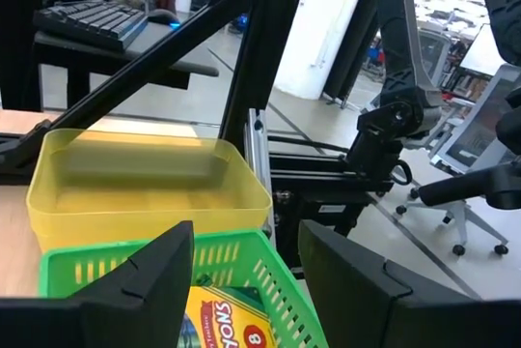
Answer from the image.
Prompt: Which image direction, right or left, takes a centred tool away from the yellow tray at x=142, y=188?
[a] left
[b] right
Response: b

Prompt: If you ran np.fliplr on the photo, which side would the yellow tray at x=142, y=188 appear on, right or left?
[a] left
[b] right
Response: b

